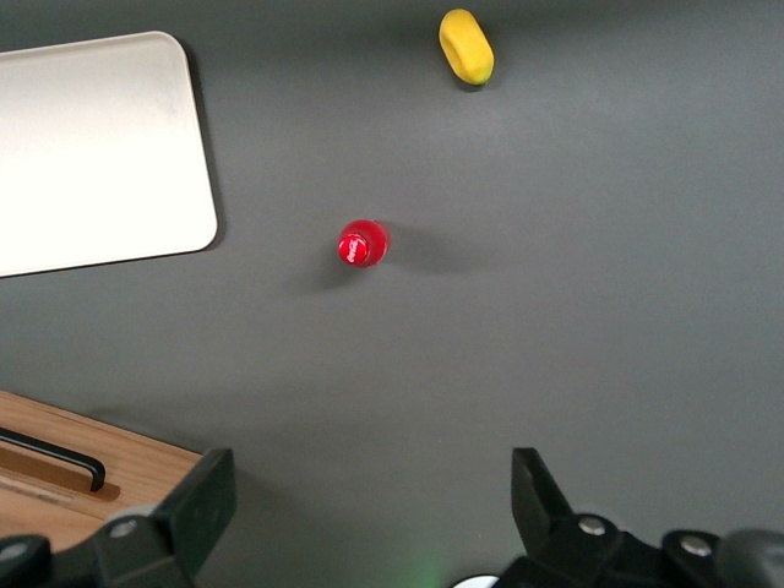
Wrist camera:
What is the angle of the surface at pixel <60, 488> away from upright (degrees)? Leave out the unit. 1
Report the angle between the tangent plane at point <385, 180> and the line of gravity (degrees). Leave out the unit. 90
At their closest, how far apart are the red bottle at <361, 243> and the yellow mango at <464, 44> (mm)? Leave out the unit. 193
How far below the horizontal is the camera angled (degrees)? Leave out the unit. 81
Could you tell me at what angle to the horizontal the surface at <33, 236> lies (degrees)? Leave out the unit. 1
